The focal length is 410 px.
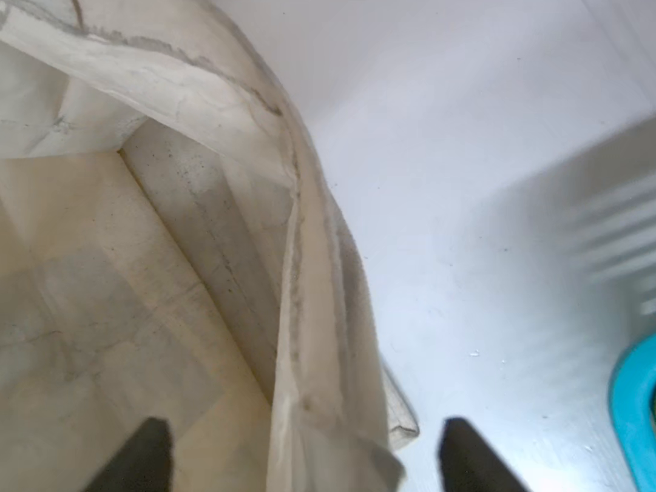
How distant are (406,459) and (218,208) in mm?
244

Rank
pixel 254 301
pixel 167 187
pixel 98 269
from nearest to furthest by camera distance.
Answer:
1. pixel 98 269
2. pixel 254 301
3. pixel 167 187

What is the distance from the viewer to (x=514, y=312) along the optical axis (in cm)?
29.2

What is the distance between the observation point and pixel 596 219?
27.3 cm

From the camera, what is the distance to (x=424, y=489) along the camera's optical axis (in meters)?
0.318

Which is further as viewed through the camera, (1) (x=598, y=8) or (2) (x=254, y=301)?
(2) (x=254, y=301)

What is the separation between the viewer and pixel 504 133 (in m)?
0.287

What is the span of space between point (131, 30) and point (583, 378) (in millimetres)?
311

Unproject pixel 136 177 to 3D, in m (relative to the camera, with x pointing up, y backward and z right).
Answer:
(0.065, -0.395, -0.193)

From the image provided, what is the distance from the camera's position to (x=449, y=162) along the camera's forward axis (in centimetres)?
30.0

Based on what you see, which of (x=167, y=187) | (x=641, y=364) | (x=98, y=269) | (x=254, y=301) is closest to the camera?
(x=641, y=364)

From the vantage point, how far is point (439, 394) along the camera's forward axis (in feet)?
1.019

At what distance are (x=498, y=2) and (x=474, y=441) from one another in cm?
29.5

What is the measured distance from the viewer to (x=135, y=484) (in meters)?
0.078

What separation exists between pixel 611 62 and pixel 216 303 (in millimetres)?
344

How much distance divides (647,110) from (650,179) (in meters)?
0.041

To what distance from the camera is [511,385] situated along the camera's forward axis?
295 millimetres

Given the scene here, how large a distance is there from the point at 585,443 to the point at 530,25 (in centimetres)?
26.3

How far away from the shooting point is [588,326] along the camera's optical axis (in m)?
0.278

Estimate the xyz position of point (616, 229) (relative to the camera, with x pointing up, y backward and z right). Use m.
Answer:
(0.011, -0.270, 0.184)

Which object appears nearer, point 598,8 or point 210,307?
point 598,8

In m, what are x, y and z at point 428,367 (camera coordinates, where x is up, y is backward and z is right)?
(-0.082, -0.313, 0.073)

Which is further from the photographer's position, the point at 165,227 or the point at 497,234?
the point at 165,227
